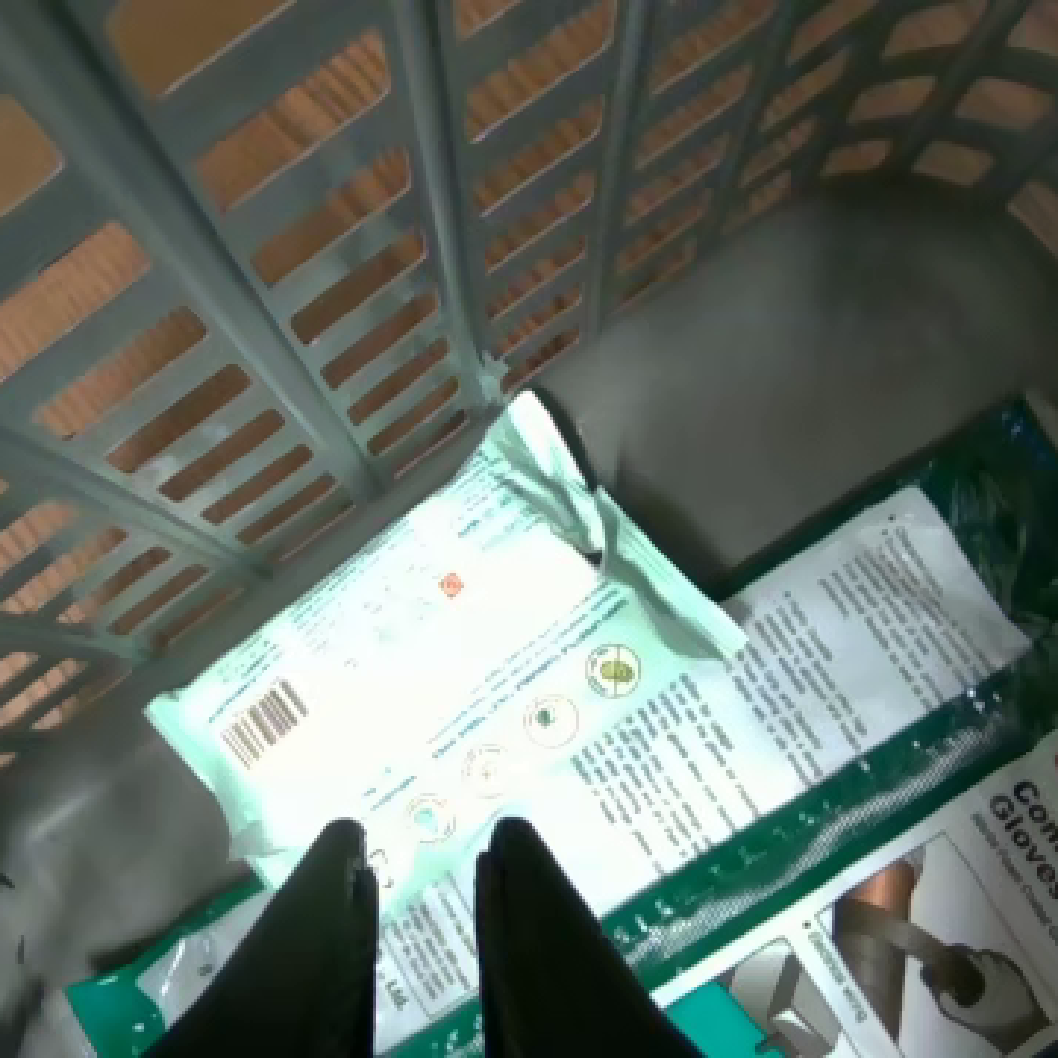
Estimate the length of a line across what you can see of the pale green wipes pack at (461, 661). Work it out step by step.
Actual size ≈ 13.0 cm
Edges: (236, 849), (627, 524)
Size in pixels = √((627 − 236)² + (849 − 524)²) = 508 px
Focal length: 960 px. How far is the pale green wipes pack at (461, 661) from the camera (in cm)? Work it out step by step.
Depth = focal length × actual size / size in pixels = 960 × 13.0 / 508 = 24.6 cm
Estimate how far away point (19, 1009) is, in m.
0.255
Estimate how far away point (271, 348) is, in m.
0.150
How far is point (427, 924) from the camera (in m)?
0.240
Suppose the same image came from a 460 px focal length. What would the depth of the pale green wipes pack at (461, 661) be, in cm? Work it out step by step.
Depth = focal length × actual size / size in pixels = 460 × 13.0 / 508 = 11.8 cm
